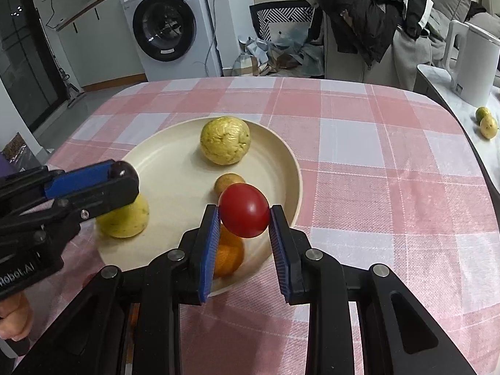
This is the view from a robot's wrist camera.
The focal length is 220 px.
est. distance the cream plate @ <177, 176> to the red tomato @ <243, 209>: 11.6 cm
width (the red tomato): 2.3 cm
the yellow-green round fruit @ <225, 138> grip opening: 4.2 cm
farther item, the red tomato vs the cream plate @ <177, 176>: the cream plate
